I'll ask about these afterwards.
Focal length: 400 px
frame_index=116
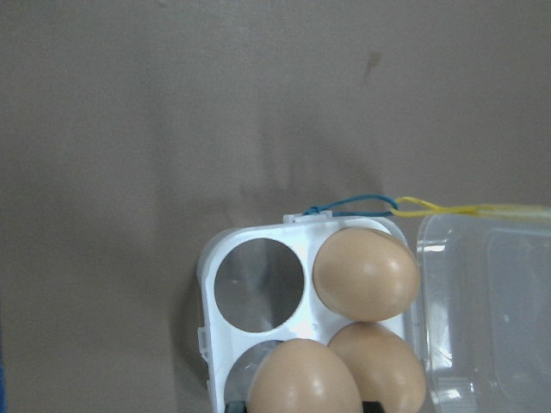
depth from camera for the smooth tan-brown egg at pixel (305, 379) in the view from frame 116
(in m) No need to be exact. ~0.14 metres
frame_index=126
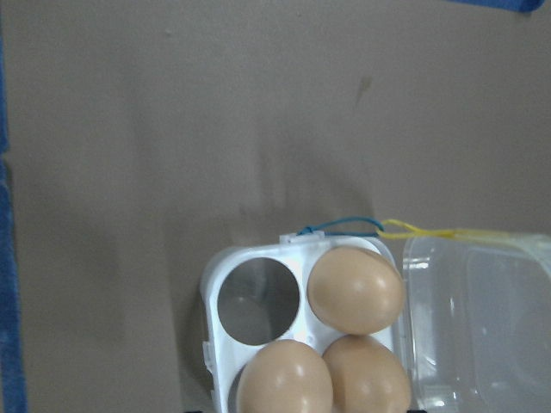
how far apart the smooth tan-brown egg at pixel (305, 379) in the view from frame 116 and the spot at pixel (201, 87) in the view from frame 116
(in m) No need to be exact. ~0.14 metres
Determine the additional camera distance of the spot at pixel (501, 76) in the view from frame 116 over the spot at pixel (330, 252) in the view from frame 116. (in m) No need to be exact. ~0.08 metres
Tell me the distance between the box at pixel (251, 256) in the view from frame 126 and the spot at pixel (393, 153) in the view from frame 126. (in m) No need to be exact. ~0.12 metres
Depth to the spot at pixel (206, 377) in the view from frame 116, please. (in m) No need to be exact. ~0.20 metres
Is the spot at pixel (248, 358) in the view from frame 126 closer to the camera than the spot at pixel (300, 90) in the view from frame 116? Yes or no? yes
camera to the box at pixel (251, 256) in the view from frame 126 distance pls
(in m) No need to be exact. ~0.19 metres
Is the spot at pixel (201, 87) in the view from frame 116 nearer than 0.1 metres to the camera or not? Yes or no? no
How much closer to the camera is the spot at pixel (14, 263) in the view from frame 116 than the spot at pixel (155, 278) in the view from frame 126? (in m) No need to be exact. 0.03 metres
